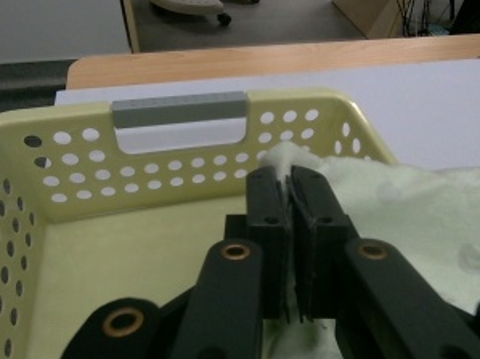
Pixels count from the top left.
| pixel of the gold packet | no gold packet in view |
| the grey handle max extent | 7.7 centimetres |
